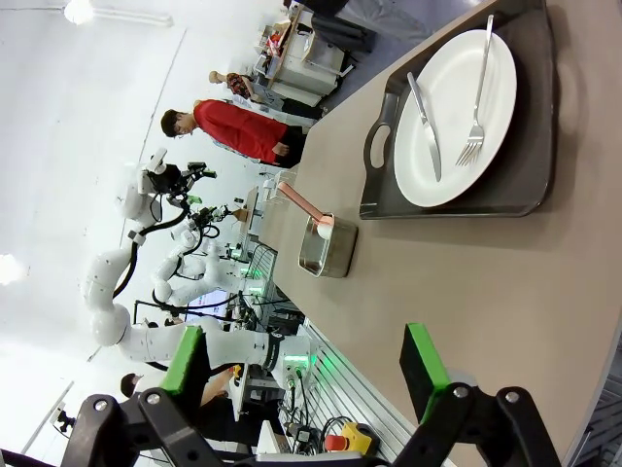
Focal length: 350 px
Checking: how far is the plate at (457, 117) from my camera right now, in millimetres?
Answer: 421 mm
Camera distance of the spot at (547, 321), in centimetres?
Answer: 25.1 cm
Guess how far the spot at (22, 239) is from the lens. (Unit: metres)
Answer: 3.965 m
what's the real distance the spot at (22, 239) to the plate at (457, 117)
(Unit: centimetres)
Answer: 569.2 cm
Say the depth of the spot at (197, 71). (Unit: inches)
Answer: 176.4 in
